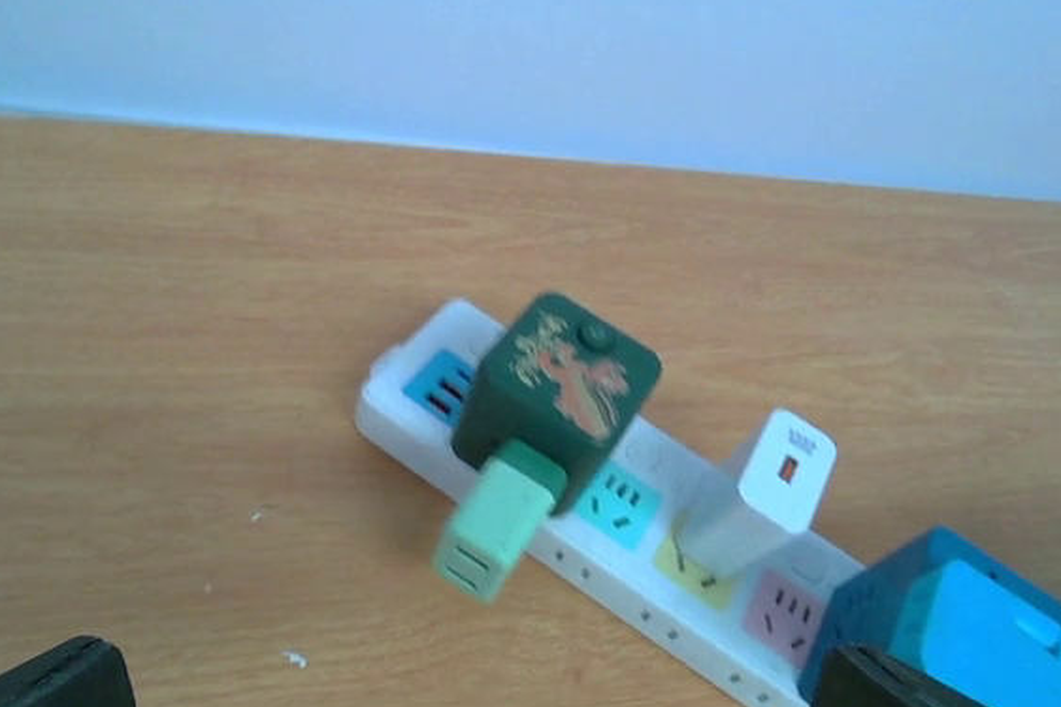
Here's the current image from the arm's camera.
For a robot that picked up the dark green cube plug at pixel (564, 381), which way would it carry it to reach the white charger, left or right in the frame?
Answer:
Right
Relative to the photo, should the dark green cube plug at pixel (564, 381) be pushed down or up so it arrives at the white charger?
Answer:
Down
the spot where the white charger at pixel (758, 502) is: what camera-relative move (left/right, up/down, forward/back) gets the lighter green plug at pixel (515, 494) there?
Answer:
Right 86 millimetres, down 3 millimetres, forward 7 millimetres
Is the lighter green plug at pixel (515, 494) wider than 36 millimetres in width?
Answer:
Nope
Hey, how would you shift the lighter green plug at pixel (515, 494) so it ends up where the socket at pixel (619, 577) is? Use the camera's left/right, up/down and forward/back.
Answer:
Right 43 millimetres, down 37 millimetres, forward 39 millimetres
